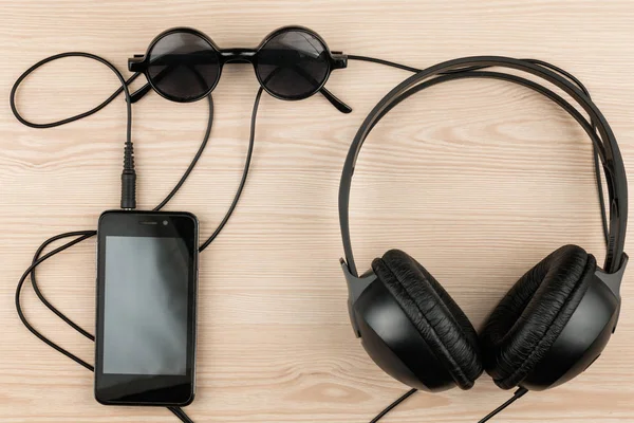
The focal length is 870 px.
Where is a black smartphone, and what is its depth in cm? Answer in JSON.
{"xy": [146, 308], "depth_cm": 59.9}
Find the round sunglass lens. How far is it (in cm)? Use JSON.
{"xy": [293, 65], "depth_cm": 58.4}
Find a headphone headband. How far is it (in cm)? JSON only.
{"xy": [527, 67], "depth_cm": 53.3}
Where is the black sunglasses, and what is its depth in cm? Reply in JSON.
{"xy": [269, 60], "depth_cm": 58.5}
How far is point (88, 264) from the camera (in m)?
0.61
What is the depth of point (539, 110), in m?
0.61
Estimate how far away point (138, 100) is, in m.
0.61
